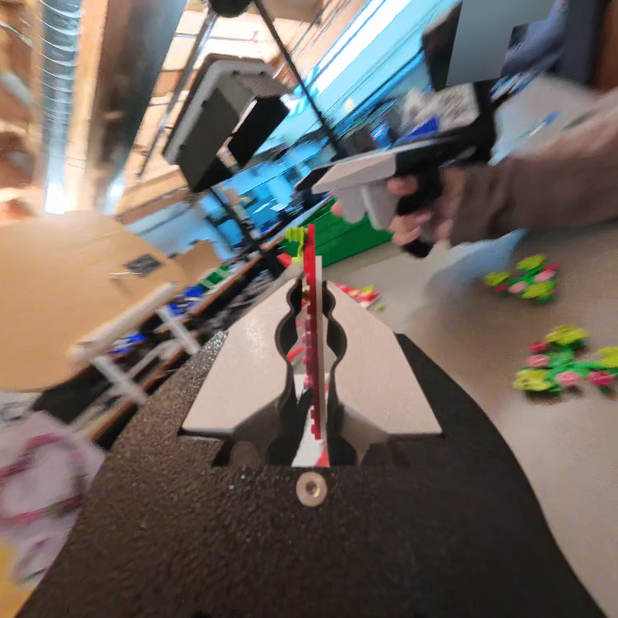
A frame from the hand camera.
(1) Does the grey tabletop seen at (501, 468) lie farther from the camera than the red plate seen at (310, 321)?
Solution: no
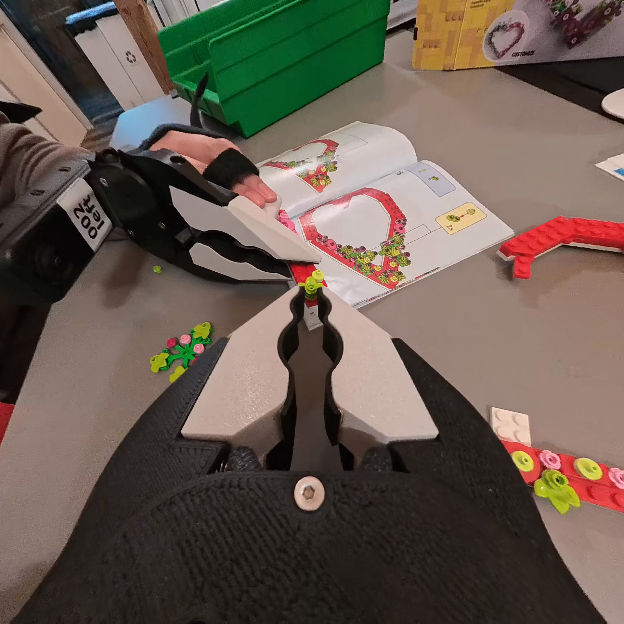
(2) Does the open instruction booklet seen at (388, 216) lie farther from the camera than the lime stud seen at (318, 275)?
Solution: yes
